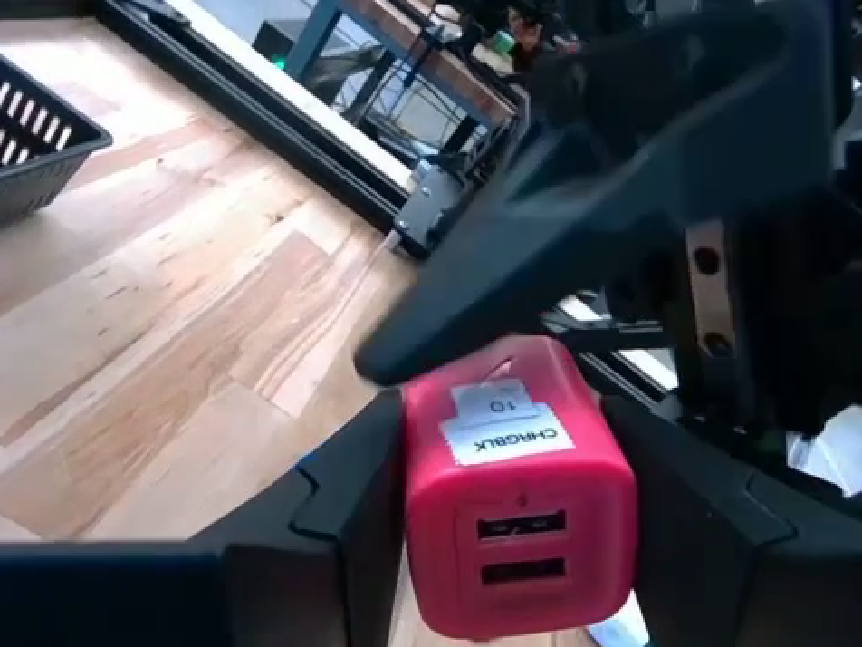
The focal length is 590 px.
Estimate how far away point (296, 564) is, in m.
0.052
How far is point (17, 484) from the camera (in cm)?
21.1
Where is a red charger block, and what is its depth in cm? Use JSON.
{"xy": [520, 486], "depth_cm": 7.7}
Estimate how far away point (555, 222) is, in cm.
8.9
